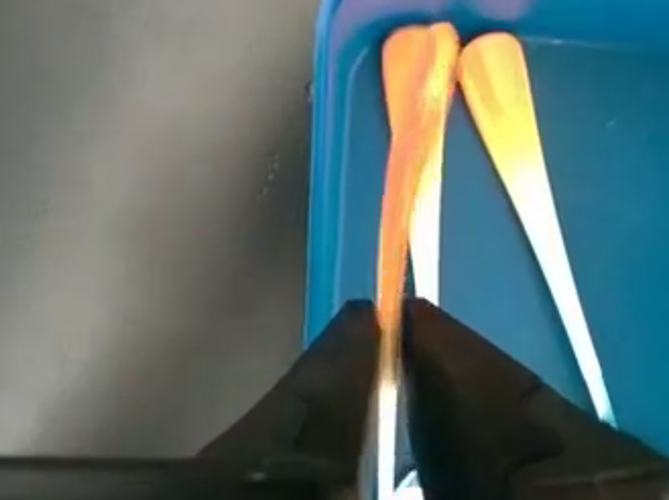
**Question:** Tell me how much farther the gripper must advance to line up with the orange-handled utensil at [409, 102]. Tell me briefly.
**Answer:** Close to 0.07 metres.

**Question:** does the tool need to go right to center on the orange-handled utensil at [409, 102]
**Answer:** Yes.

